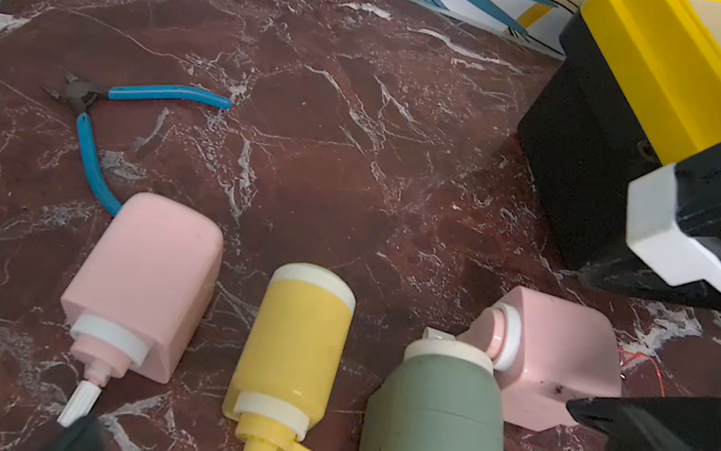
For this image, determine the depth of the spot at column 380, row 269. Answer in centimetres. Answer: 37.9 cm.
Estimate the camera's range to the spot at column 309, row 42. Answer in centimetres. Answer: About 46.2 cm from the camera.
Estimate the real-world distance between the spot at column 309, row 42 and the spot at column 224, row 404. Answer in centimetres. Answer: The distance is about 29.9 cm.
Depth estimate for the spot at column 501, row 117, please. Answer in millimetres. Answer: 492 mm from the camera.
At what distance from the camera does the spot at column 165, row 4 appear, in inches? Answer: 16.9 in or so.
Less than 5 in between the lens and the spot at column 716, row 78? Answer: Nope.
